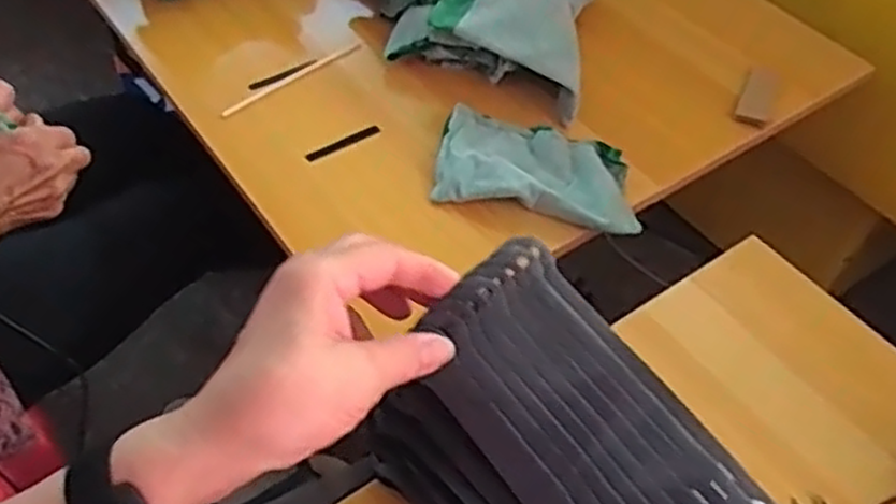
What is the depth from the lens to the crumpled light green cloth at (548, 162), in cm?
69.0
